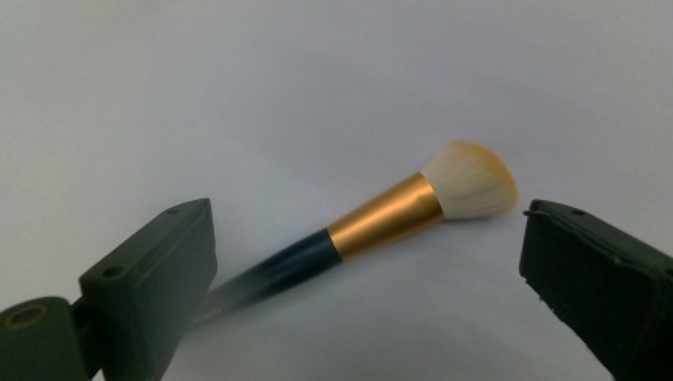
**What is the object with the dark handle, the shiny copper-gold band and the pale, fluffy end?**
It is a makeup brush.

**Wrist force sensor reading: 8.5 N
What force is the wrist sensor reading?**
8.5 N

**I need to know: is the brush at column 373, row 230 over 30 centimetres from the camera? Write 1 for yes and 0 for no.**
0

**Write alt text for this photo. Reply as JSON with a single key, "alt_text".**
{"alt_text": "A makeup brush with a dark handle and a copper-gold band lies on a plain pale surface, with black gripper fingers at the left and right edges."}

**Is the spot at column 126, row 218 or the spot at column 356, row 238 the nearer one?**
spot at column 356, row 238

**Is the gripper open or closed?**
The gripper is open, with a wide gap between its two fingers.

